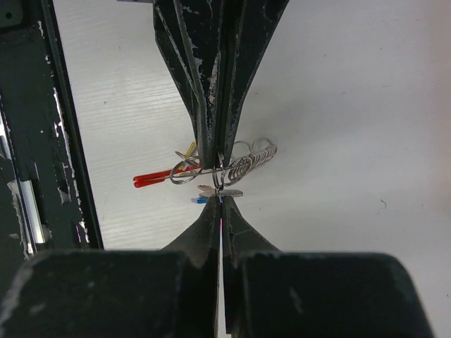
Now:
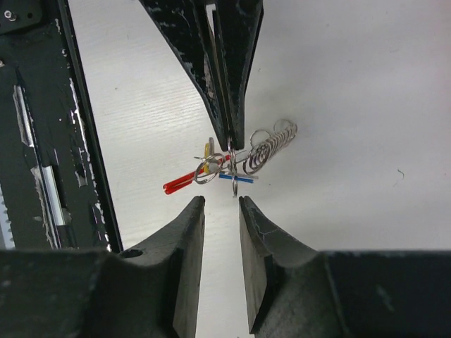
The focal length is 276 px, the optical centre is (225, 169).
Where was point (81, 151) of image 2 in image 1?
[65, 166]
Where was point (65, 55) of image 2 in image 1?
[48, 62]
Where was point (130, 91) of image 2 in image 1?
[120, 107]
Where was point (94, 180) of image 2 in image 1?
[78, 197]
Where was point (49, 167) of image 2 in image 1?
[28, 182]
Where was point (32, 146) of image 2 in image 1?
[9, 158]
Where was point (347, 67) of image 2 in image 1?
[341, 99]
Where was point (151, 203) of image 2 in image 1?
[139, 223]
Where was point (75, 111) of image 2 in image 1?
[58, 123]
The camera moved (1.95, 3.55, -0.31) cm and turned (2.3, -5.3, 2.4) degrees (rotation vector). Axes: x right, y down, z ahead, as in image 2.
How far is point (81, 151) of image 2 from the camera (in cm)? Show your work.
Match in image 1: (65, 166)
Lens distortion: small
Corrected for the turn = (65, 166) rotated by (-2.3, 5.3, -2.4) degrees = (98, 183)
Disparity in y = 183 - 151 = 32 px
Pixels from centre = 183 - 169 = 14 px
Depth = (focal length * move down - pixels from centre * move ahead) / disparity = (276 * 3.55 - 14 * (-0.31)) / 32 = (979.8 - (-4.34)) / 32 = 984.14 / 32 = 30.8 cm
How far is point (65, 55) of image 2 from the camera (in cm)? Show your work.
Match in image 1: (48, 62)
Lens distortion: small
Corrected for the turn = (48, 62) rotated by (-2.3, 5.3, -2.4) degrees = (80, 86)
Disparity in y = 86 - 55 = 31 px
Pixels from centre = 86 - 169 = -83 px
Depth = (focal length * move down - pixels from centre * move ahead) / disparity = (276 * 3.55 - (-83) * (-0.31)) / 31 = (979.8 - 25.73) / 31 = 954.07 / 31 = 30.8 cm
